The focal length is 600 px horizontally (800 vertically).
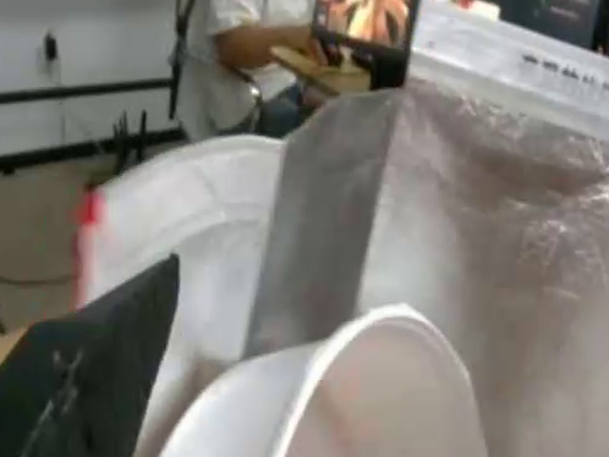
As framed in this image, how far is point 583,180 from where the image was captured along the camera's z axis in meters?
0.29

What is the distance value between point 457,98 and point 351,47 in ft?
3.38

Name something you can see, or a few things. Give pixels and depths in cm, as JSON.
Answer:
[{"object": "foil", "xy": [568, 257], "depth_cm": 28.5}]

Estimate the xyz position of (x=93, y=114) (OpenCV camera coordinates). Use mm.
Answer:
(-984, -399, 2926)

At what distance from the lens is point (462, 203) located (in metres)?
0.30

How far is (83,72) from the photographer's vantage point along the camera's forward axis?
9.464ft

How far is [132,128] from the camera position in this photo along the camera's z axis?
305.4 centimetres

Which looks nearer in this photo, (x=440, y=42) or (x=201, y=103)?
(x=440, y=42)

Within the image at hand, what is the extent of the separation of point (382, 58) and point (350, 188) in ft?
3.42

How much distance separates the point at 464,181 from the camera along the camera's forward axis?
30.4cm

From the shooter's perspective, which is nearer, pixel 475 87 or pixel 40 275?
pixel 475 87

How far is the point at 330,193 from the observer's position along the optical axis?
30.6 centimetres

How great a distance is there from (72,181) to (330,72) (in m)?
1.76

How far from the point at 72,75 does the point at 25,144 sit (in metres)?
0.32

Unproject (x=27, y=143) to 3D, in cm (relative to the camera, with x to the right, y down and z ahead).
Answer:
(-122.8, -27.9, 278.7)

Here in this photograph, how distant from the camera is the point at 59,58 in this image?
278.8 cm

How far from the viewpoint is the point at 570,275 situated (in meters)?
0.28
